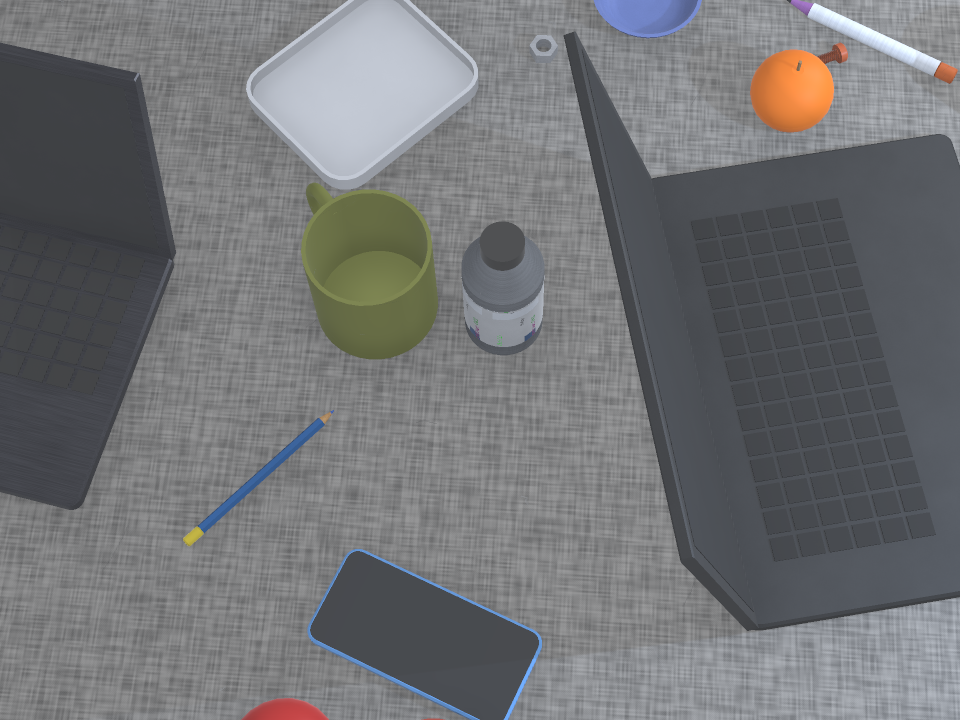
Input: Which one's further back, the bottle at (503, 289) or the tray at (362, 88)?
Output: tray
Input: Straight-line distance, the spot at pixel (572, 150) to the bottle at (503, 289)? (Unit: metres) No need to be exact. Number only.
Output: 0.20
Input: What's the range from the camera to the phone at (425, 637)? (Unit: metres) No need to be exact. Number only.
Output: 1.04
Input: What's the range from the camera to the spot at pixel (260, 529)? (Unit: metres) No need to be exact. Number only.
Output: 1.08
